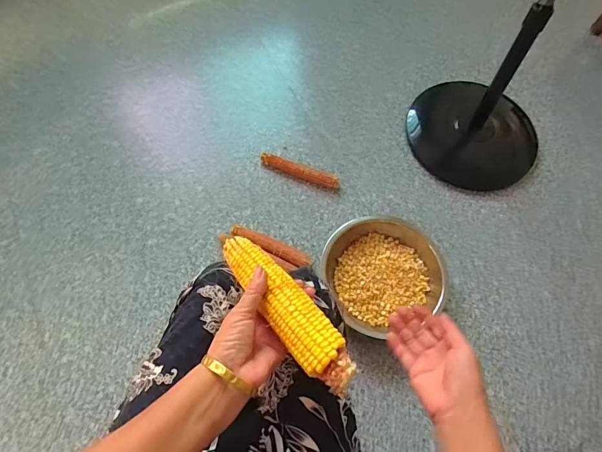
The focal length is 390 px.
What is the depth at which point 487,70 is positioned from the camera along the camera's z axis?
4.098 feet

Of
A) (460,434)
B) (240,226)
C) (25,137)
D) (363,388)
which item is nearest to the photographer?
(460,434)

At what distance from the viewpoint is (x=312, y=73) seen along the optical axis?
1240mm

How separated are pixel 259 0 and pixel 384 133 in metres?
0.707

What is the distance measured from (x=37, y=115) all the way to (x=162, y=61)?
0.400 m

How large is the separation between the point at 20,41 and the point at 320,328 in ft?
4.590

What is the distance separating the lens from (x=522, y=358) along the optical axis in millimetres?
871

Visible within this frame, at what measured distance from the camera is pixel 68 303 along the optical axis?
88.2 centimetres

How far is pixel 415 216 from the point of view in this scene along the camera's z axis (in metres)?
1.014

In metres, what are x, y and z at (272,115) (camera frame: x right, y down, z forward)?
(-0.084, -0.323, 1.139)

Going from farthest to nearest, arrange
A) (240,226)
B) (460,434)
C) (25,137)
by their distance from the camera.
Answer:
(25,137)
(240,226)
(460,434)

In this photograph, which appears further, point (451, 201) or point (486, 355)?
point (451, 201)

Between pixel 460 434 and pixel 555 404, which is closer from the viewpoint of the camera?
pixel 460 434

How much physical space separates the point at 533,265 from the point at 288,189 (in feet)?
2.127

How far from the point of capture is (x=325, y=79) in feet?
4.025

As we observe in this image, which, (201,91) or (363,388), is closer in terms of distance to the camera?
(363,388)

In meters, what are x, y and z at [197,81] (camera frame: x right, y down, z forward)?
(-0.326, -0.454, 1.226)

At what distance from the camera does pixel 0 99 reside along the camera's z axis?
112.9cm

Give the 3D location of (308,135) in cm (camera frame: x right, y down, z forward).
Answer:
(2.1, -25.9, 111.4)

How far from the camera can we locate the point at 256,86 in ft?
3.952

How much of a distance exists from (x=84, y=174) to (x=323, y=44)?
2.788 ft

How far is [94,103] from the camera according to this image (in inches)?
45.32

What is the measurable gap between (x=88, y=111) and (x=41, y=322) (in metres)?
0.613
